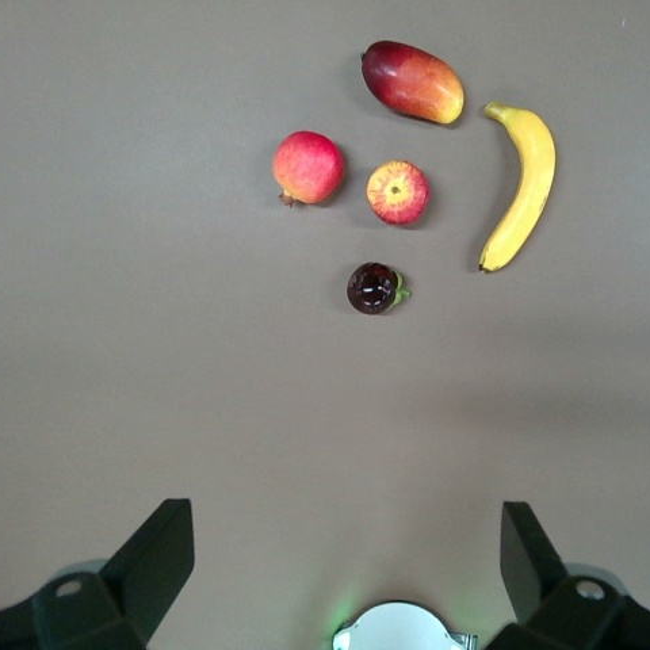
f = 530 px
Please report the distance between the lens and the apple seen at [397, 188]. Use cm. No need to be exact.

57 centimetres

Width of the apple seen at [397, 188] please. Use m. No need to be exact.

0.07 metres

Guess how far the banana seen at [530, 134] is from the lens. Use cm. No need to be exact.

57 centimetres

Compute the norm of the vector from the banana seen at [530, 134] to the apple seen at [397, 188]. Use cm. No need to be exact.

16 centimetres

